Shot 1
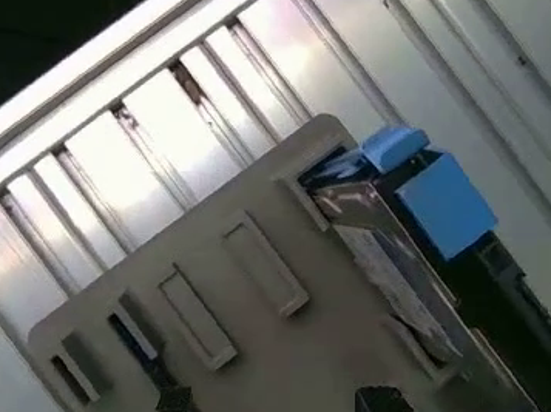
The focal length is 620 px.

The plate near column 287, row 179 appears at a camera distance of 298 mm.
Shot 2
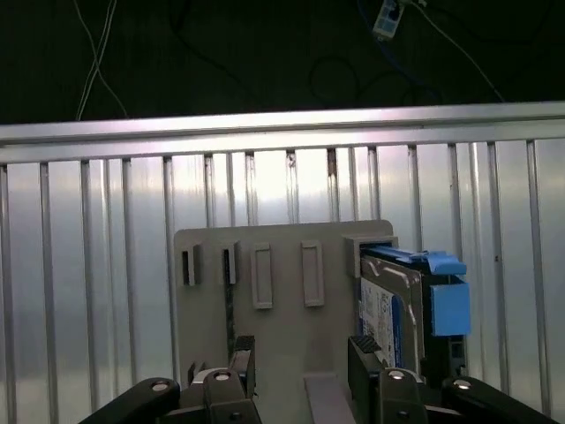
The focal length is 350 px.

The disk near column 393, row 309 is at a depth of 225 mm.
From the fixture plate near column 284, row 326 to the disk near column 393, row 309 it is 133 mm.
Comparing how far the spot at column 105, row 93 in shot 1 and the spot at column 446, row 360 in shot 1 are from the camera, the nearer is the spot at column 446, row 360 in shot 1.
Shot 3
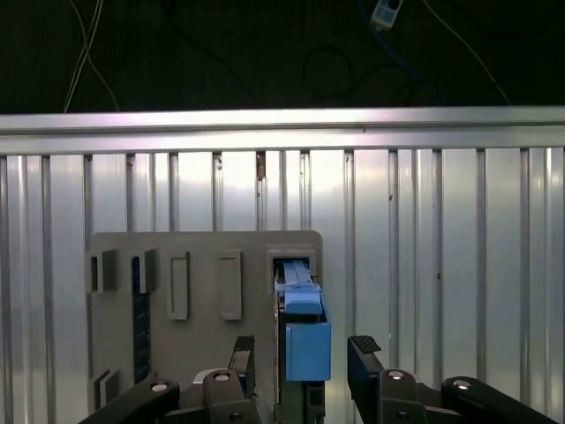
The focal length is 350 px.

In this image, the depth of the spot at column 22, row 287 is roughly 323 mm.
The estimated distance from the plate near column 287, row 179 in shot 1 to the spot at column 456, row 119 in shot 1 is 115 mm.
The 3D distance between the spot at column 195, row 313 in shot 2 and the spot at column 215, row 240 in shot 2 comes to 71 mm.
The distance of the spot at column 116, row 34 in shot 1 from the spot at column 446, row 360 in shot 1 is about 237 mm.
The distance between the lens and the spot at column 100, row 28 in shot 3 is 1145 mm.
